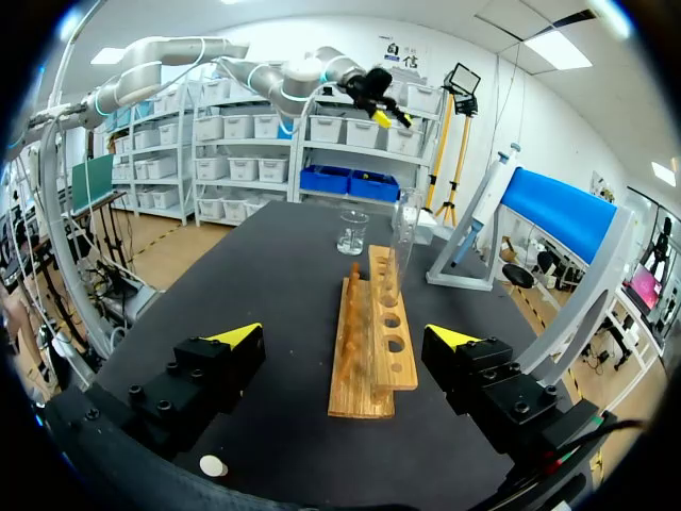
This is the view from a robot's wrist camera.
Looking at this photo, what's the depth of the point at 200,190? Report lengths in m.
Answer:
From where the picture was taken, the point at 200,190 is about 2.173 meters away.
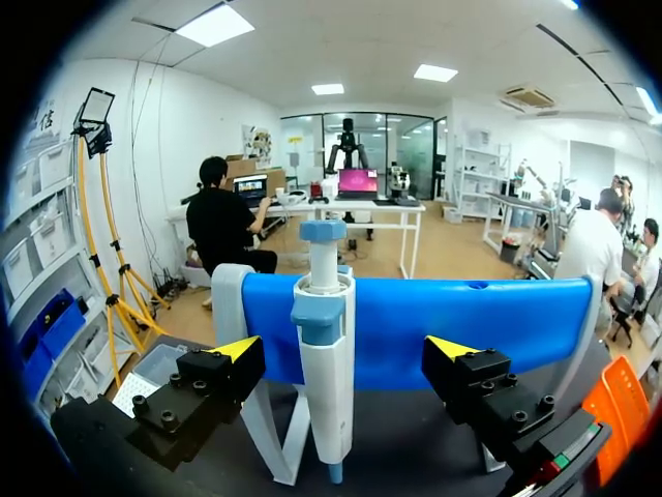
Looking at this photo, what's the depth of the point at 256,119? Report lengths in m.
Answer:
From where the picture was taken, the point at 256,119 is about 3.526 meters away.
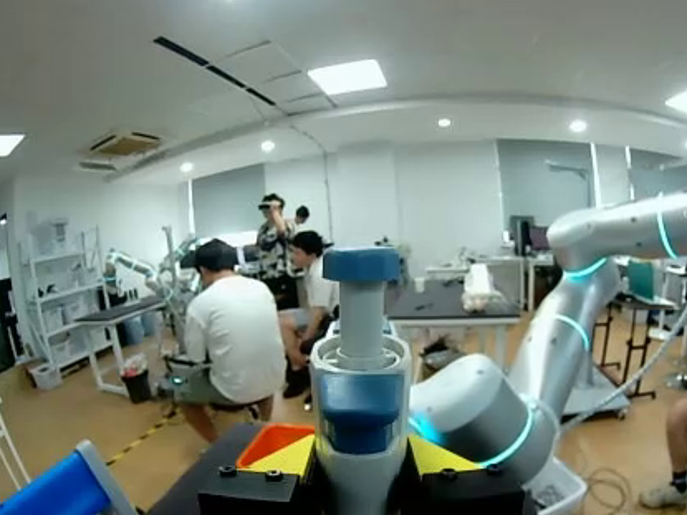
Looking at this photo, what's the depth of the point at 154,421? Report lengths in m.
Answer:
From where the picture was taken, the point at 154,421 is about 2.190 meters away.
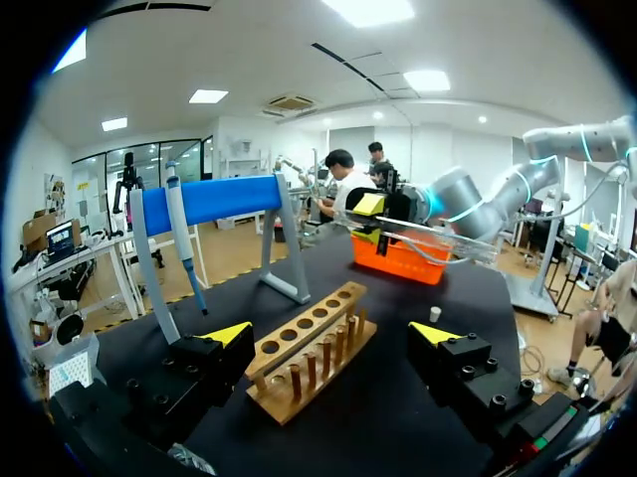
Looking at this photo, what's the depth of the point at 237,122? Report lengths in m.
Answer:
From where the picture was taken, the point at 237,122 is about 3.944 meters away.
